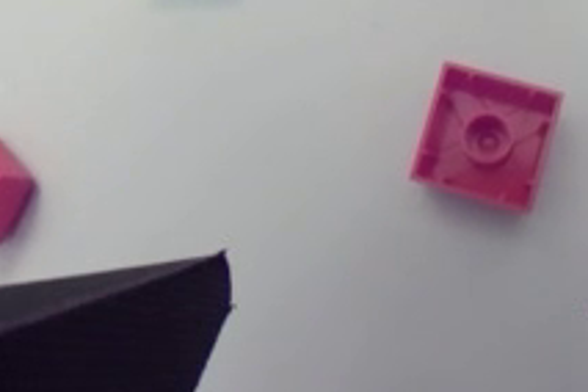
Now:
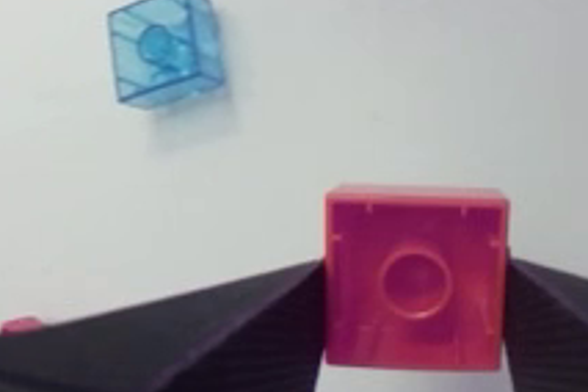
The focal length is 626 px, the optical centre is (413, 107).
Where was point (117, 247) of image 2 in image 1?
[90, 83]
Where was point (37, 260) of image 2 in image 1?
[13, 79]
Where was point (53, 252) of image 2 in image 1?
[31, 75]
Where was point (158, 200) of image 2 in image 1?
[143, 47]
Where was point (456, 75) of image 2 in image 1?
[469, 2]
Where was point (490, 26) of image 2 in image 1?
out of view
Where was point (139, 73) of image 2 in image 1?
out of view
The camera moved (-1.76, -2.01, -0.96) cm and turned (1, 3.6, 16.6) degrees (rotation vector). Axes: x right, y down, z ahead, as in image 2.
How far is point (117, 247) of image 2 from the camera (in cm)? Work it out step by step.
Match in image 1: (90, 83)
Lens distortion: too large to triangulate
Estimated depth: about 20.1 cm
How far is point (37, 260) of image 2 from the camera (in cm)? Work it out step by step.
Match in image 1: (13, 79)
Lens distortion: too large to triangulate
Estimated depth: about 20.5 cm
